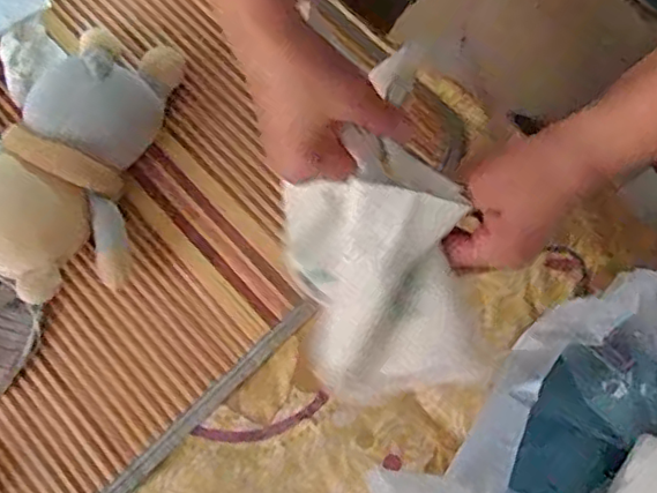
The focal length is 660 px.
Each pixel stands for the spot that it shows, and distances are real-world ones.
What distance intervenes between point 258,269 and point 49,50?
348 millimetres

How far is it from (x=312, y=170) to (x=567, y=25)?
312mm

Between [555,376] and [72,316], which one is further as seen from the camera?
[72,316]

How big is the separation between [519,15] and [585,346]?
0.923 ft

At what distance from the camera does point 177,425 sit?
61.9cm

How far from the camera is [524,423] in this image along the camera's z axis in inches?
20.42

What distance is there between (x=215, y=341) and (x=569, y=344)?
31.5cm

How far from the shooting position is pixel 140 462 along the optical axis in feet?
2.008

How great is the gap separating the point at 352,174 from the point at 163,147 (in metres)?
0.341

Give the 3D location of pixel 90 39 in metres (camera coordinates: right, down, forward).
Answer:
(-0.252, -0.220, 0.688)

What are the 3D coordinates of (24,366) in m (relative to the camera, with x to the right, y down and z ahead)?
(-0.287, 0.112, 0.634)

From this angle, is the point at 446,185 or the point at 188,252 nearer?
the point at 446,185

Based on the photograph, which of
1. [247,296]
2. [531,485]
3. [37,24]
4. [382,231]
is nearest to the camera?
[382,231]

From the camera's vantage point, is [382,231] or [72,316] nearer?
[382,231]

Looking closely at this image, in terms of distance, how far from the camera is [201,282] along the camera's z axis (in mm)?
648

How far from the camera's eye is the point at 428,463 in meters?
0.603

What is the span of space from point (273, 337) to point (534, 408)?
239mm

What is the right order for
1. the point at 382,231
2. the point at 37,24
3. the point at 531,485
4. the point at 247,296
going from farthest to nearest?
the point at 37,24 → the point at 247,296 → the point at 531,485 → the point at 382,231

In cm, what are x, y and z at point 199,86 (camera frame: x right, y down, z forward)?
(-13.7, -17.1, 69.3)

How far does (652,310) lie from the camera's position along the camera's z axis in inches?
19.55

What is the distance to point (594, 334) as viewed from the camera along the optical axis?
0.521 metres

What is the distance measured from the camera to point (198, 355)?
637mm

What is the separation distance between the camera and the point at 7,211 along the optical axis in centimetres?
59.9
